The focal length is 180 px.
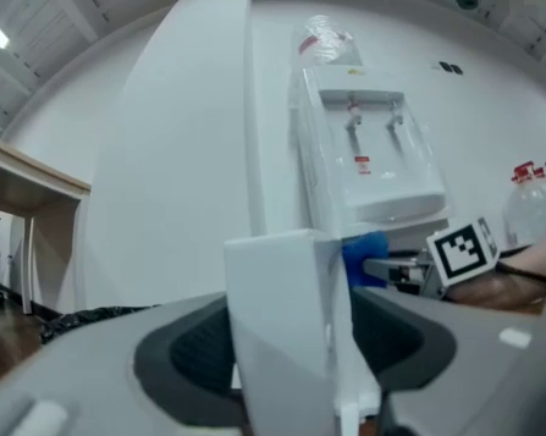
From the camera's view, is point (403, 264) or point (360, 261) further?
point (360, 261)

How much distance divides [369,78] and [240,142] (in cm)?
37.7

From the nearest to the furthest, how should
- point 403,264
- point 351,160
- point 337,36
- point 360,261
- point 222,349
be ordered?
point 222,349 → point 403,264 → point 360,261 → point 351,160 → point 337,36

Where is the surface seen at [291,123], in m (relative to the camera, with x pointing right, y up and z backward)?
(0.068, 0.368, -0.662)

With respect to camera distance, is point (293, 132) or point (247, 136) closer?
point (247, 136)

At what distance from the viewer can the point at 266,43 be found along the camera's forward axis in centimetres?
79.0

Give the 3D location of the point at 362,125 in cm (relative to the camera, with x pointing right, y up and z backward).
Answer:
(21.2, 22.1, -37.7)

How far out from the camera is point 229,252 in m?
0.08

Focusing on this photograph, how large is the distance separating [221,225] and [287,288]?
32.6 centimetres

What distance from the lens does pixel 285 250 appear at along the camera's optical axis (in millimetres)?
80

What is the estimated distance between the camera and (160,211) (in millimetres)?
403

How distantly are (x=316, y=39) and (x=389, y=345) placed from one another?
0.80 meters

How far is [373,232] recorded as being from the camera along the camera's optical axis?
0.29 m

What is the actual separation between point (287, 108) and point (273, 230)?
502mm

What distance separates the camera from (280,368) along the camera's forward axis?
72mm

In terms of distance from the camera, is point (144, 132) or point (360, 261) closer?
point (360, 261)

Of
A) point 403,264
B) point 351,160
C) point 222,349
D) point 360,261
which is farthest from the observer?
point 351,160

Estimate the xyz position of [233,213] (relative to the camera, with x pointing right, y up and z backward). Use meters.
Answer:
(-0.082, 0.010, -0.383)

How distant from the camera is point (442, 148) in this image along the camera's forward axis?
0.60m

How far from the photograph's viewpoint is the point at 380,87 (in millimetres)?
355

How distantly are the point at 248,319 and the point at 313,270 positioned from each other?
0.04m

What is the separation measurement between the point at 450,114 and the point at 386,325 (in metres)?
1.19

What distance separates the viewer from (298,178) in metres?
0.62
